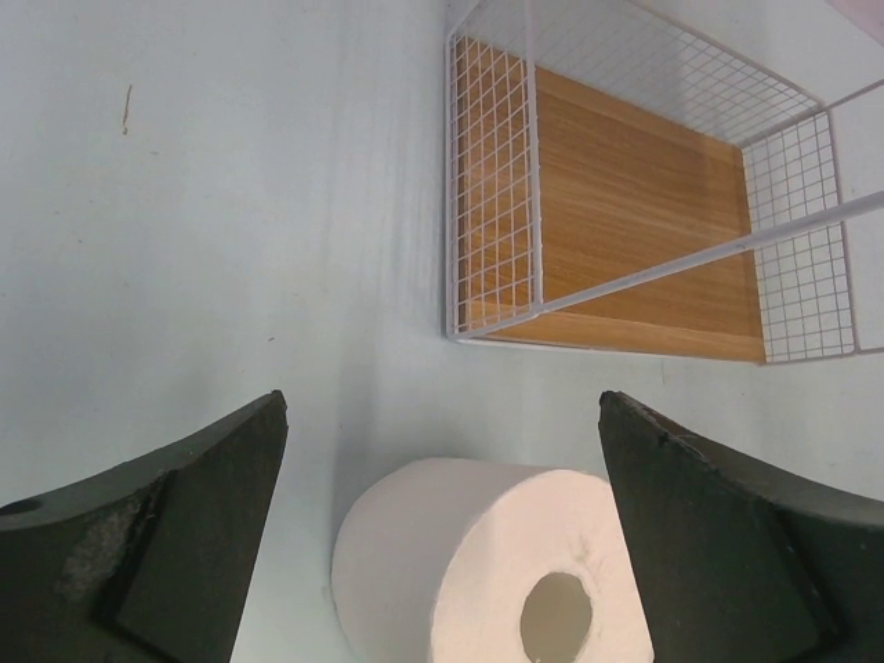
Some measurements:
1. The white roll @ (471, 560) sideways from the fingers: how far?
11 mm to the right
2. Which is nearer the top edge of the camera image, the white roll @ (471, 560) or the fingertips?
the fingertips
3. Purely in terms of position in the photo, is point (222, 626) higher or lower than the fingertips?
lower
